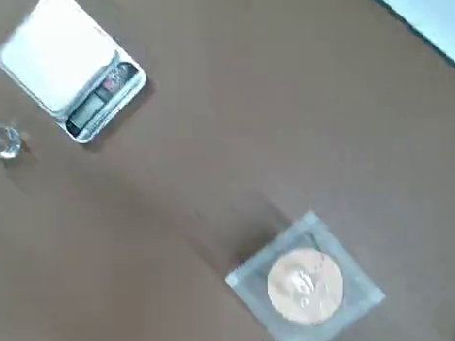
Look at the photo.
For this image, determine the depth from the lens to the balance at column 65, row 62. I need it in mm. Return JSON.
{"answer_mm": 556}

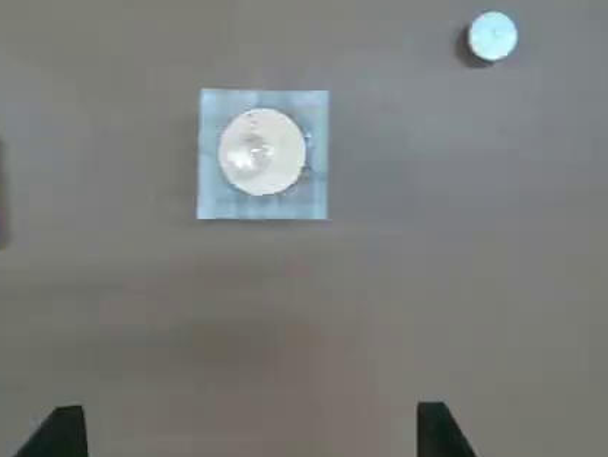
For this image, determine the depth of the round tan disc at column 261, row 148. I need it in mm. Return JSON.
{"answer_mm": 541}

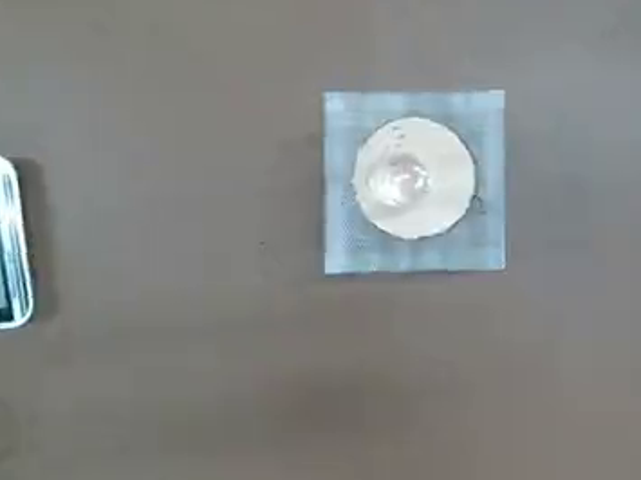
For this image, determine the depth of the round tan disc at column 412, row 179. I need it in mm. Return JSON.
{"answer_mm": 482}

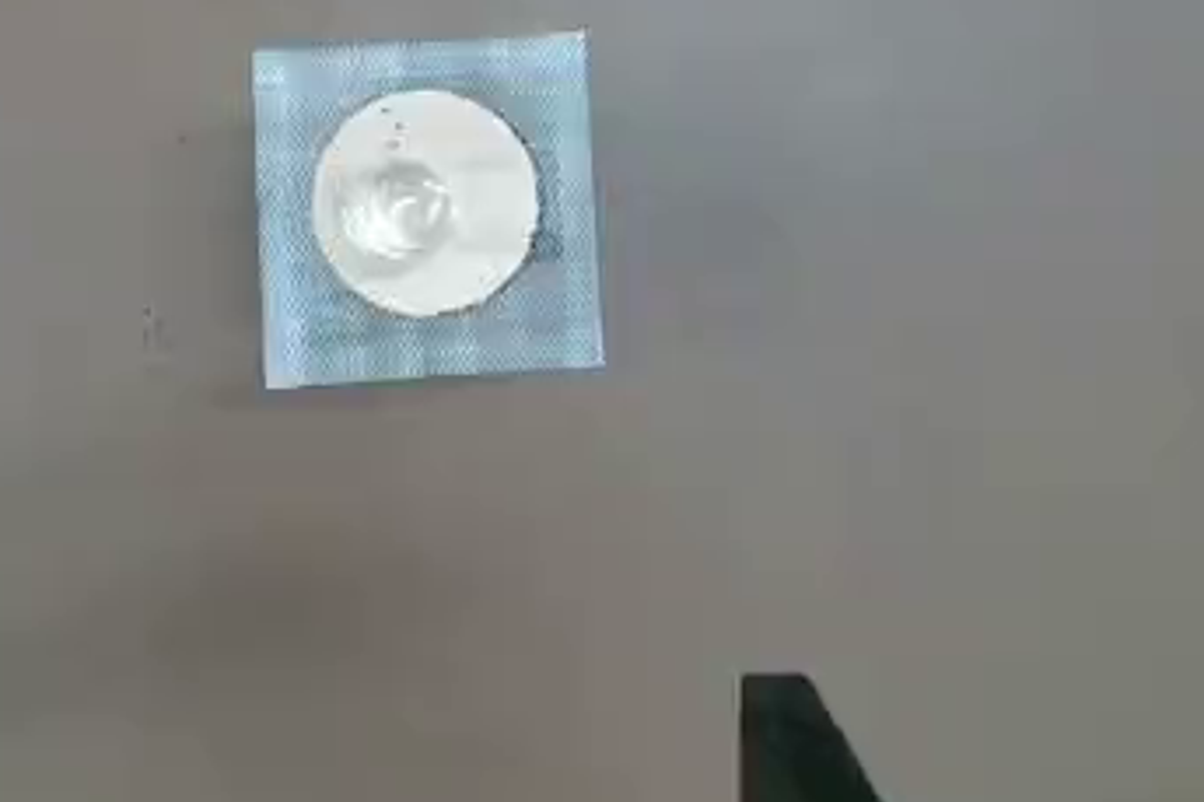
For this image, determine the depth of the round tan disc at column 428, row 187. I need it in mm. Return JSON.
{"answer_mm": 499}

